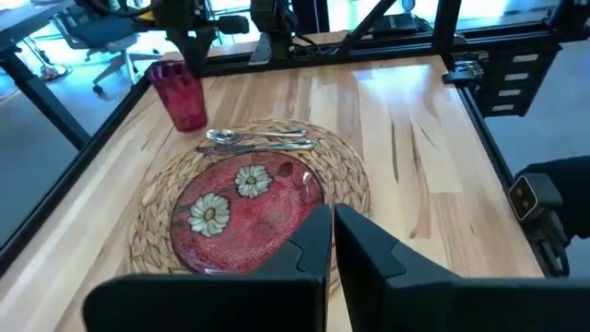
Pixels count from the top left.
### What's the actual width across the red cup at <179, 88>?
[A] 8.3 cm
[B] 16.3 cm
[A]

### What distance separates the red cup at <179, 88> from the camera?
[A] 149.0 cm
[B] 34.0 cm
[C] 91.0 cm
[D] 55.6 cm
[D]

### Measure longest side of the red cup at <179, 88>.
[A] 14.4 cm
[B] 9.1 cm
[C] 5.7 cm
[A]

